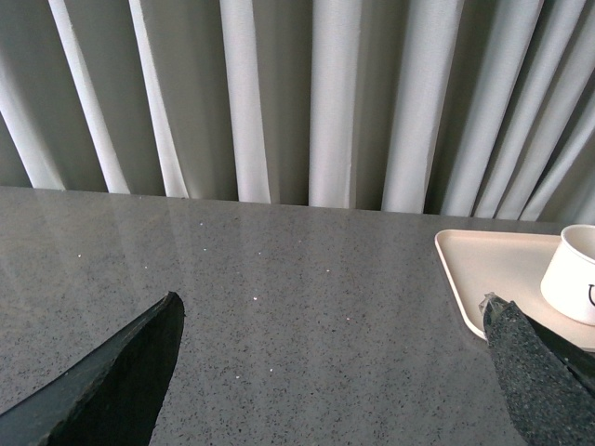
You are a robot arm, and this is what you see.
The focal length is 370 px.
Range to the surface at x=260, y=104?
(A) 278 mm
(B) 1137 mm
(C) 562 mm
(C)

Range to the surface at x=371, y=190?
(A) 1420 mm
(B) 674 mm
(B)

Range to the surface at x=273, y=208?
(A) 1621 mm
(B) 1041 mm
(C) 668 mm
(C)

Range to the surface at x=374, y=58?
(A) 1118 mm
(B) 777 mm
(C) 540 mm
(C)

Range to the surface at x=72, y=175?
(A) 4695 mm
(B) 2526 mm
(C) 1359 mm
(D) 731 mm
(D)

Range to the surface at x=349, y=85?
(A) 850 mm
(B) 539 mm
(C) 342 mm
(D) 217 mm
(B)

